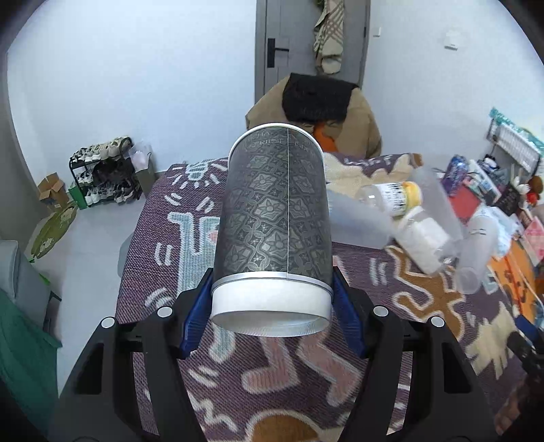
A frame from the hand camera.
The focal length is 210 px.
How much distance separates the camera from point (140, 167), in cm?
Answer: 138.1 centimeters
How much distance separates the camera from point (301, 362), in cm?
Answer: 18.4 centimeters
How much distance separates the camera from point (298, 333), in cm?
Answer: 11.4 centimeters
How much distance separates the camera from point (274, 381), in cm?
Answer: 16.9 centimeters
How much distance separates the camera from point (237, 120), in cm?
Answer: 150.1 centimeters
